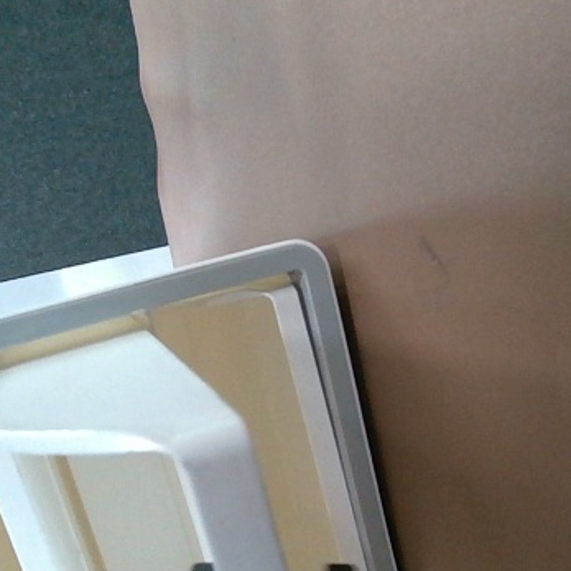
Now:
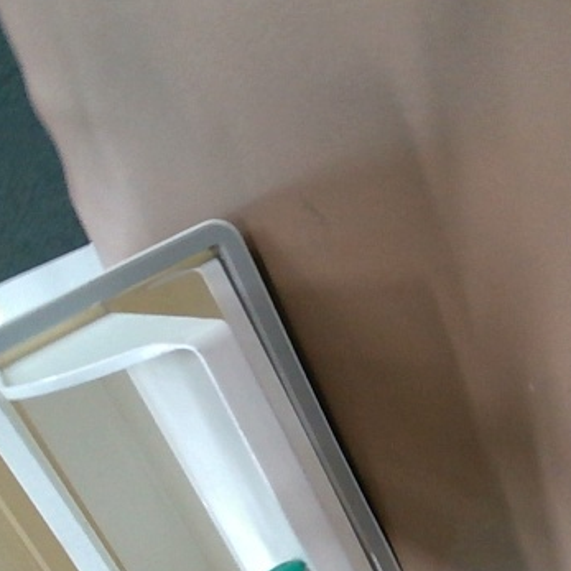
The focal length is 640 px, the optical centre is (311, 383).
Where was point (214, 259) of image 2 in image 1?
[292, 287]
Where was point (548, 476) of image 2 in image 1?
out of view
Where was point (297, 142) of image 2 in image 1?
[432, 161]
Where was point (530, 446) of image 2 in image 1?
out of view
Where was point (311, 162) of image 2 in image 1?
[446, 189]
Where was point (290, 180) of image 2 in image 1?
[410, 209]
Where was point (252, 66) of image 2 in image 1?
[395, 55]
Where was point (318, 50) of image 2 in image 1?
[498, 34]
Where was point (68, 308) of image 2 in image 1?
[103, 310]
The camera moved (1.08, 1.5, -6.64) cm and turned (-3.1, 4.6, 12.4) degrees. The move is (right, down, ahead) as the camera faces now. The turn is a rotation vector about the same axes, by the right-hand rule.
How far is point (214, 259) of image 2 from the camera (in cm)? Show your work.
In image 1: (292, 287)
Lens distortion: small
Without the rotation = (292, 287) rotated by (3.1, -4.6, -12.4) degrees = (216, 263)
Disparity in y = 263 - 259 = 4 px, too small to triangulate
Estimated depth ≈ 34.6 cm
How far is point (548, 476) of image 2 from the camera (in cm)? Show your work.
In image 1: out of view, so can't triangulate
Estimated depth ≈ 22.9 cm
